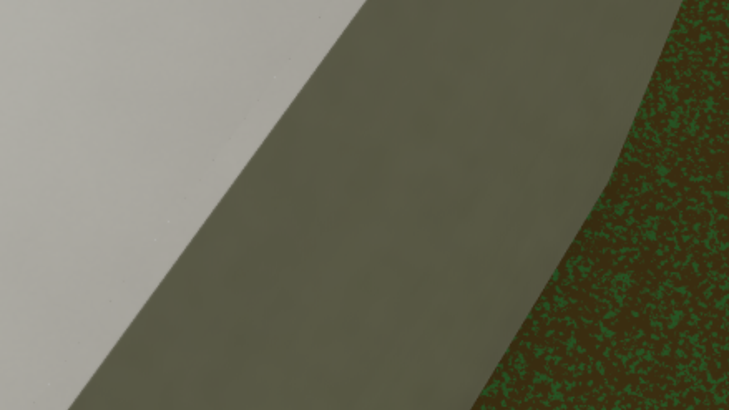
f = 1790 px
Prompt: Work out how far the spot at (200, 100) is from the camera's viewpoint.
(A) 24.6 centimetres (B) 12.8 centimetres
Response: (A)

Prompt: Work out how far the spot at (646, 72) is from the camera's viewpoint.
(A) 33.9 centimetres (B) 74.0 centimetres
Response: (B)

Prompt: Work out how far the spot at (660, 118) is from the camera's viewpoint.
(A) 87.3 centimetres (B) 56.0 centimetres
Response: (A)

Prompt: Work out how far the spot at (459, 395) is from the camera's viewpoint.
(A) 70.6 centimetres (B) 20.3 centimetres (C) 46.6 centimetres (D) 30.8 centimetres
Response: (A)

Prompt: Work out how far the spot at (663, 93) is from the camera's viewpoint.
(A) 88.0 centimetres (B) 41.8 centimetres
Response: (A)

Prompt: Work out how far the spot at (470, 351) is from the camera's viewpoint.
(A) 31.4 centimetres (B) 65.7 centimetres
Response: (B)

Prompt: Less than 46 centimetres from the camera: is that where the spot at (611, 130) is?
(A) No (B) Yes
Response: (A)

